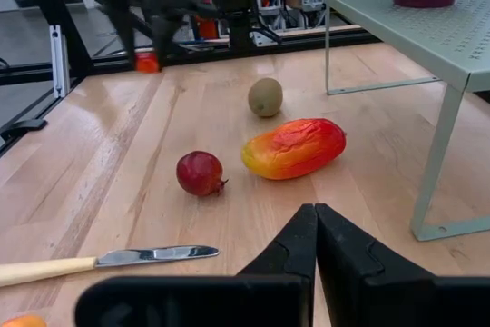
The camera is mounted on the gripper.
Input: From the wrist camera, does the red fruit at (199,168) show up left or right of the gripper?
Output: left
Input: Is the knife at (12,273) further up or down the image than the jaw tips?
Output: down
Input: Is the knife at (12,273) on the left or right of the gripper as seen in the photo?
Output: left
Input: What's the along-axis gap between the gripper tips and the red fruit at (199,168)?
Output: 18.8 centimetres
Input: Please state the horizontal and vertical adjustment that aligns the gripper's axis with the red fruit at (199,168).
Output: left by 10.1 centimetres; down by 5.6 centimetres
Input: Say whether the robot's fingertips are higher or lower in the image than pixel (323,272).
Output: higher
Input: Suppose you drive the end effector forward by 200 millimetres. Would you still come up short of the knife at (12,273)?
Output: no
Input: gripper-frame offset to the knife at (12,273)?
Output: left by 24.8 centimetres; down by 12.2 centimetres; forward by 10.5 centimetres
